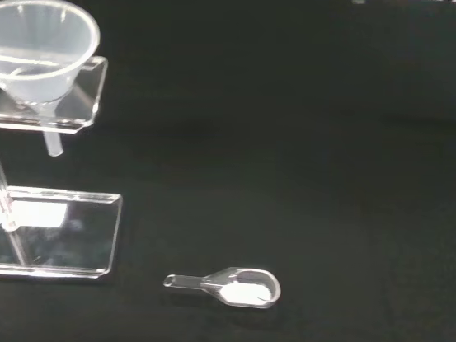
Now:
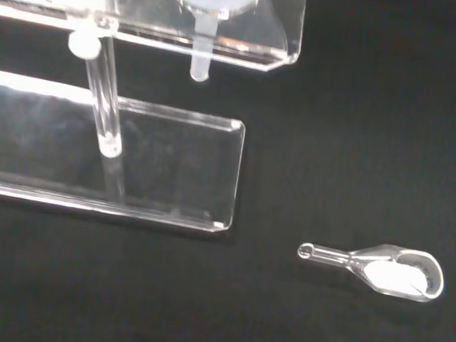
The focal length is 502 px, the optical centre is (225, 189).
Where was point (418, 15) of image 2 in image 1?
[257, 106]
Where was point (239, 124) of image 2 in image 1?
[118, 196]
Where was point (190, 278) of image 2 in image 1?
[77, 314]
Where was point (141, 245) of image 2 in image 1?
[36, 294]
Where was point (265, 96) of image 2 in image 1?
[138, 174]
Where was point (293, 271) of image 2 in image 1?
[163, 298]
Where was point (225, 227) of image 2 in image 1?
[105, 271]
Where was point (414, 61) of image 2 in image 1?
[255, 138]
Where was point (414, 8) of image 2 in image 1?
[254, 102]
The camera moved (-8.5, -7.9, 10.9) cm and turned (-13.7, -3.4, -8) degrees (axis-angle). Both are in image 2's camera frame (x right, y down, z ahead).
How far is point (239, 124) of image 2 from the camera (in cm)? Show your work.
Match in image 1: (118, 196)
Lens distortion: small
Without the rotation = (118, 196) rotated by (13.7, 3.4, 8) degrees = (155, 62)
Parallax in x = 155 - 239 = -84 px
Pixels from centre = 155 - 225 = -70 px
Depth = (focal length * move right - pixels from centre * move ahead) / parallax = (502 * (-8.5) - (-70) * 10.9) / (-84) = (-4267 - (-763)) / (-84) = -3504 / (-84) = 41.7 cm
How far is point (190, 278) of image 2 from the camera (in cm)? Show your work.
Match in image 1: (77, 314)
Lens distortion: small
Without the rotation = (77, 314) rotated by (13.7, 3.4, 8) degrees = (105, 172)
Parallax in y = 172 - 278 = -106 px
Pixels from centre = 172 - 189 = -17 px
Depth = (focal length * move down - pixels from centre * move ahead) / parallax = (502 * (-7.9) - (-17) * 10.9) / (-106) = (-3965.8 - (-185.3)) / (-106) = -3780.5 / (-106) = 35.7 cm
